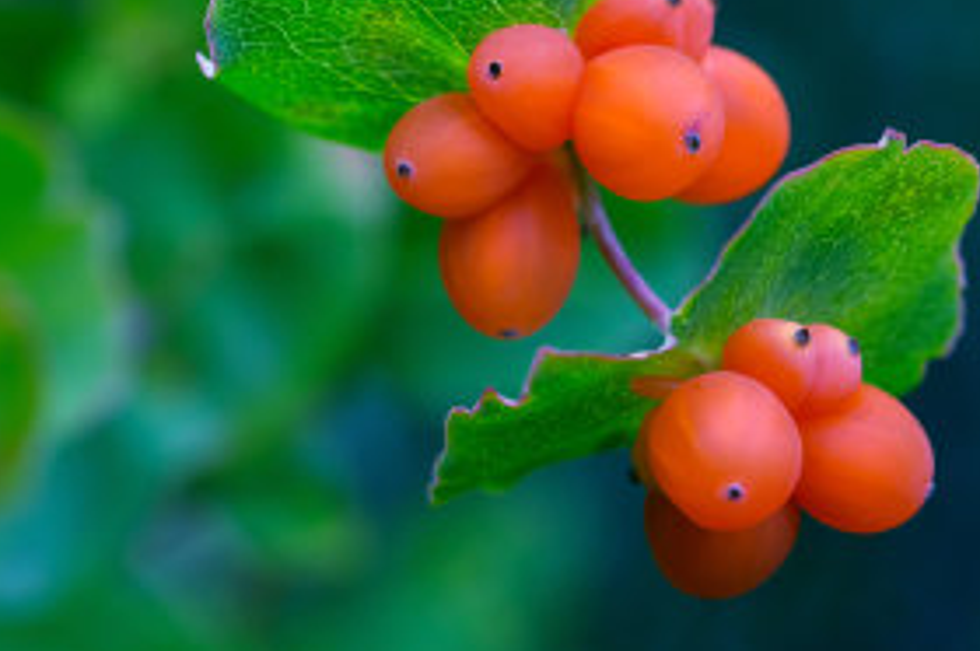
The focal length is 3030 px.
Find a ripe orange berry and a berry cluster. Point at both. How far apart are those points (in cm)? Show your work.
Ripe orange berry: at (516, 257), depth ≈ 16.1 cm
Berry cluster: at (610, 124), depth ≈ 15.8 cm
Difference across the image ≈ 0.9 cm
Depth difference = 16.1 - 15.8 = 0.3 cm
Straight-line distance = √(difference across the image² + depth difference²) = √(0.9² + 0.3²) = 0.9 cm
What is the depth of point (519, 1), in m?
0.165
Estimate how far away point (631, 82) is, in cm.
15.9
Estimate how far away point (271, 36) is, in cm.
16.1
